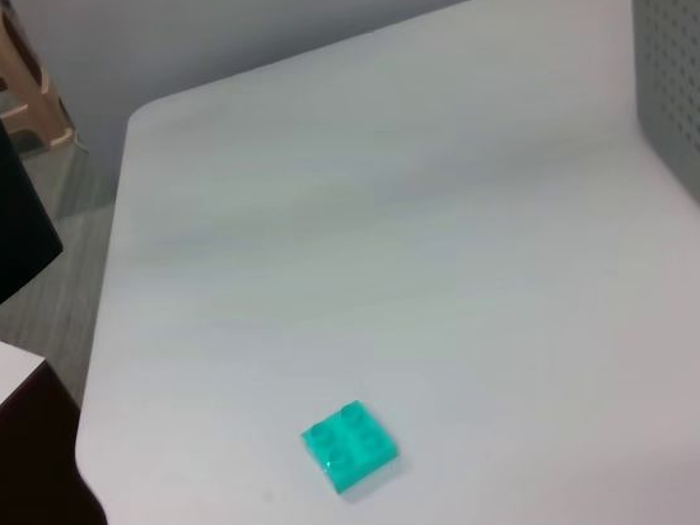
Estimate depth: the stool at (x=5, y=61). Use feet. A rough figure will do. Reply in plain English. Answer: Approximately 8 feet.
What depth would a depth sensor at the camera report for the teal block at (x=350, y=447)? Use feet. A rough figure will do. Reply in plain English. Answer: That's 1 foot.
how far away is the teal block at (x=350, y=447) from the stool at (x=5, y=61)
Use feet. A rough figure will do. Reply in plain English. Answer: 7 feet or so.
